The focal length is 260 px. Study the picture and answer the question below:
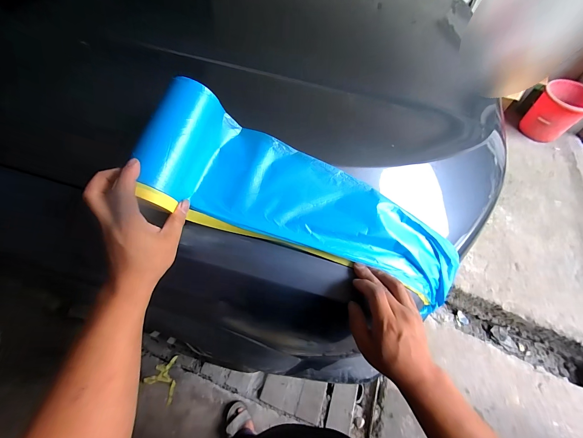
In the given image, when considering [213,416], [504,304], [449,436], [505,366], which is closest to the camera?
[449,436]

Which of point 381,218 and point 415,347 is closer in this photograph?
point 415,347

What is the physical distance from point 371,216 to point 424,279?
128 mm

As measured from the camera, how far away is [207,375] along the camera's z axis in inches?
46.65

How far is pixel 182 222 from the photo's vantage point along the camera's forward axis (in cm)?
34.3

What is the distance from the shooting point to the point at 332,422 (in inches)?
42.24

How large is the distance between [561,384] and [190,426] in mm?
1632

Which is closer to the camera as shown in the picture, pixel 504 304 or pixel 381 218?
pixel 381 218

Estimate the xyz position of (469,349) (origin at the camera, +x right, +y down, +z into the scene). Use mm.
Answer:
(850, 623, 1264)

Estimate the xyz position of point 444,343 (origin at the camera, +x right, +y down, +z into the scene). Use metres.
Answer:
(0.745, 0.604, 1.285)

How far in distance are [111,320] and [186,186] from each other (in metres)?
0.173

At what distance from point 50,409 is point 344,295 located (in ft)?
1.071

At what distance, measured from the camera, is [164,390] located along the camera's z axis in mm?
1116

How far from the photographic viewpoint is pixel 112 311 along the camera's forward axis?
286mm

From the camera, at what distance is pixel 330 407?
111.0cm

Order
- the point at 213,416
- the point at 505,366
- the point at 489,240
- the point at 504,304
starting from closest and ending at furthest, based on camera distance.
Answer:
1. the point at 213,416
2. the point at 505,366
3. the point at 504,304
4. the point at 489,240

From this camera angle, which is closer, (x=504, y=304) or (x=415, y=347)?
(x=415, y=347)

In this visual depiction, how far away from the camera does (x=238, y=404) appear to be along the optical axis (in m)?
1.092

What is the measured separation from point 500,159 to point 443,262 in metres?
0.341

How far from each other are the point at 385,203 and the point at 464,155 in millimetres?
330

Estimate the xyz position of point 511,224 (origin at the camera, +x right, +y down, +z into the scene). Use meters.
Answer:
(1.433, 0.037, 1.725)

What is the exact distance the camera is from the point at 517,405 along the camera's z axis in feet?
3.771

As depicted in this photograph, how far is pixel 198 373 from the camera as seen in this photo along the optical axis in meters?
1.179
